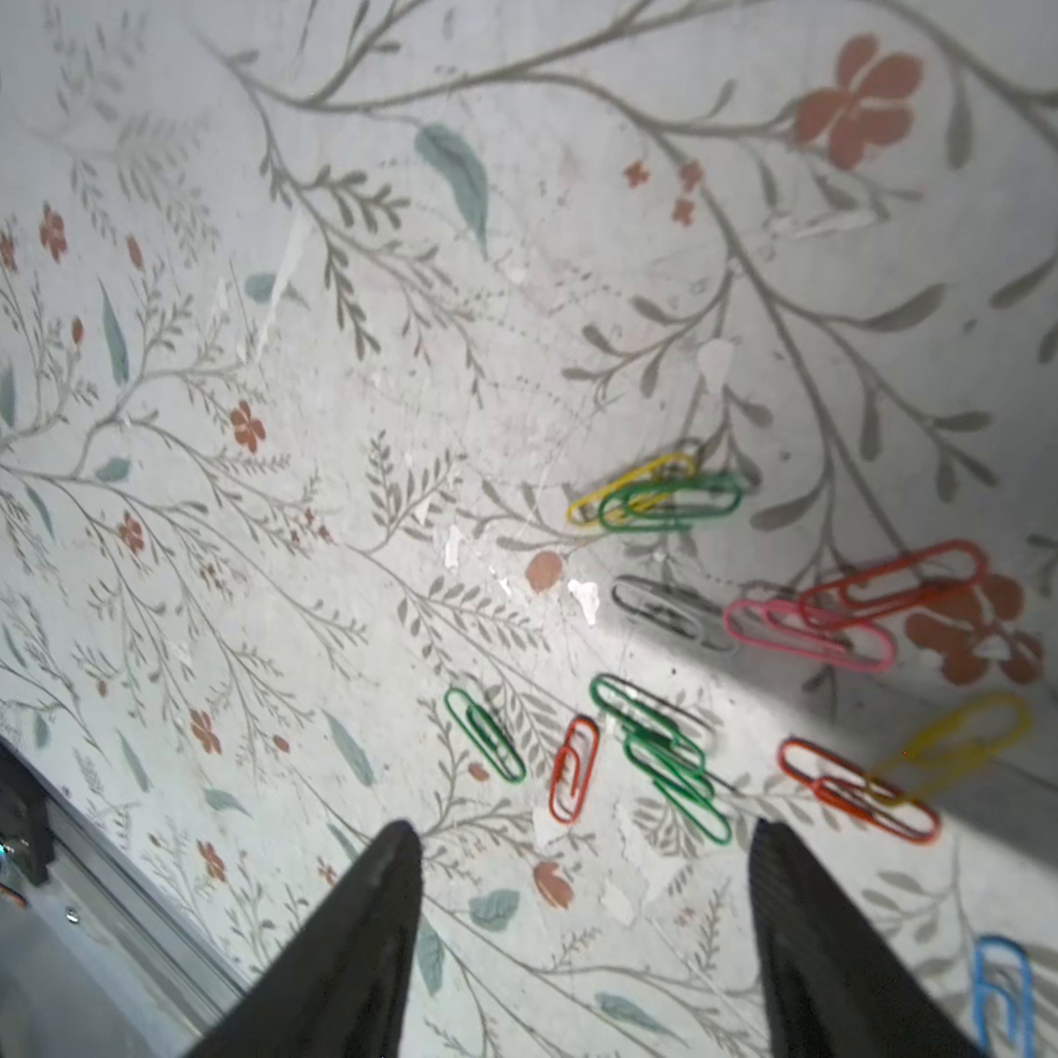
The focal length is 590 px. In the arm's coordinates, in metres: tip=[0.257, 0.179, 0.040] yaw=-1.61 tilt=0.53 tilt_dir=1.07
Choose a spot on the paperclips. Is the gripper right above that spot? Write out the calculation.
Paperclips: at (666, 759)
Spot straight below the gripper: (671, 743)
Error right in the picture: about -0.001 m
Error up in the picture: about -0.004 m
Picture right, in the arm's axes = (cos(yaw), sin(yaw)) = (cos(-1.61), sin(-1.61)) = (-0.039, -0.999)
Picture up, in the arm's axes = (-sin(yaw), cos(yaw)) = (0.999, -0.039)
Move = error right * picture right + error up * picture up = -0.001 * (-0.039, -0.999) + (-0.004) * (0.999, -0.039) = (-0.004, 0.001) m
Goal = tip + move = (0.257, 0.179) + (-0.004, 0.001) = (0.253, 0.180) m
Distance to move = sqrt((-0.004)^2 + 0.001^2) = 0.004 m
Lined up (within 0.02 m)? 0.004 < 0.02, so yes
